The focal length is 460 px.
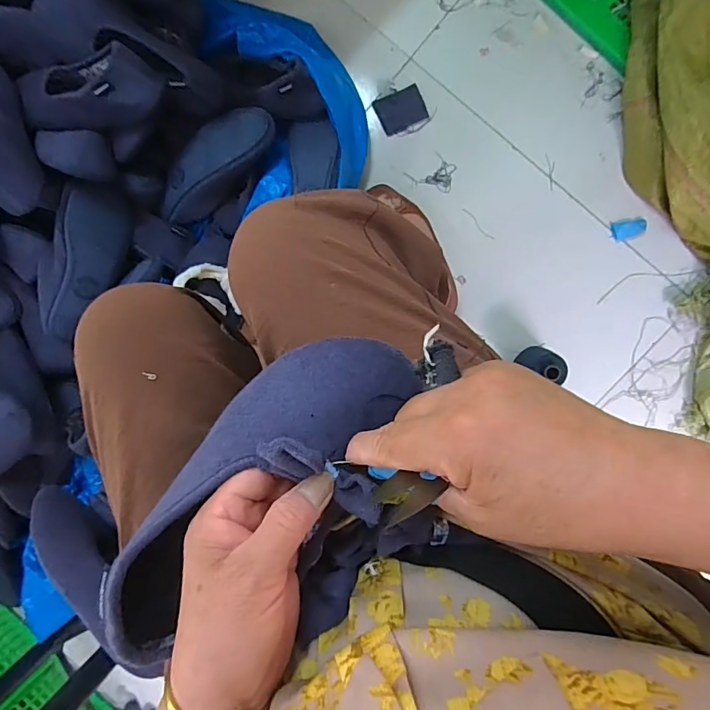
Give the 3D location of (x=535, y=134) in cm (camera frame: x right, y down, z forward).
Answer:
(29.3, -35.8, 74.5)

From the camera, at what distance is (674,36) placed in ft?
2.05

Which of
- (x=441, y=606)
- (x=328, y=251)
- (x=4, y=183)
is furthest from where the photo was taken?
(x=4, y=183)

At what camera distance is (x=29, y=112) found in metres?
0.65

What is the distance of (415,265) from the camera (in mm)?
387

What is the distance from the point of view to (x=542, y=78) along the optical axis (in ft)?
2.43

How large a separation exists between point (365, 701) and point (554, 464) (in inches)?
4.53

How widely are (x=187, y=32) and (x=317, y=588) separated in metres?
0.78

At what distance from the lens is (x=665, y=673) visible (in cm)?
17.3

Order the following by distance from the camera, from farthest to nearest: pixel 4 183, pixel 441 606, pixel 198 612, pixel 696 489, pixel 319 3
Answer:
pixel 319 3 > pixel 4 183 > pixel 441 606 > pixel 198 612 > pixel 696 489

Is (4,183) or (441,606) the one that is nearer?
(441,606)

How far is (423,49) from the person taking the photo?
0.75 metres

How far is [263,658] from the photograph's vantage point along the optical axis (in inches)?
8.47

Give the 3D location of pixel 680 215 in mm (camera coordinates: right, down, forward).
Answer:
(496, -212, 696)

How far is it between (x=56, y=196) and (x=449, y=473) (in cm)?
71.2

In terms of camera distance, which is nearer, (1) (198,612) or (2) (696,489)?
(2) (696,489)

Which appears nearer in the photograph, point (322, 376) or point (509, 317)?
point (322, 376)

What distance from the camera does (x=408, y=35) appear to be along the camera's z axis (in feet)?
2.49

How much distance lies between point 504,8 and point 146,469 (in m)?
0.86

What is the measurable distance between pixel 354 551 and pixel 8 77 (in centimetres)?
81.3

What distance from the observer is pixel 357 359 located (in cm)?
25.2

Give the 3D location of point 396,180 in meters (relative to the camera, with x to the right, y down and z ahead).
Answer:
(0.070, -0.296, 0.774)

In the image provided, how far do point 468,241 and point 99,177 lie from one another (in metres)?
0.58
